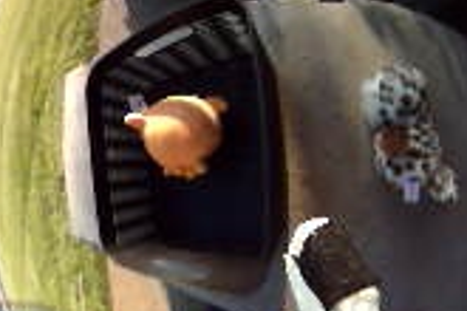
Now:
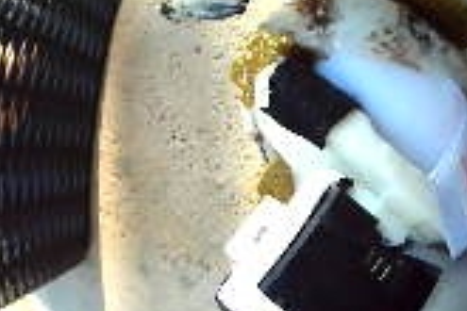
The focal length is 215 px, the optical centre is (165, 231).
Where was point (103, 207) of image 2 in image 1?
[292, 205]
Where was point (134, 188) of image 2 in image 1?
[315, 190]
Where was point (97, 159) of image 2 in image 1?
[286, 177]
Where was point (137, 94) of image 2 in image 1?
[309, 140]
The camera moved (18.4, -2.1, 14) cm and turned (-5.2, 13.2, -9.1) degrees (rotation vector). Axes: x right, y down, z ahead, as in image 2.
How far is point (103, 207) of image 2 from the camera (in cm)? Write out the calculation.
Match in image 1: (292, 205)
Lens distortion: too large to triangulate
Depth by eye ~ 19.1 cm
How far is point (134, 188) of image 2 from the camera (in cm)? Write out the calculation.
Match in image 1: (315, 190)
Lens distortion: too large to triangulate
Depth by eye ~ 16.9 cm
